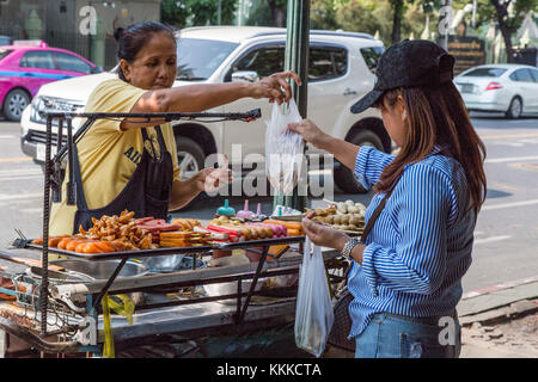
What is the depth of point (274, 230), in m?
3.56
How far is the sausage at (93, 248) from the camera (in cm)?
292.2
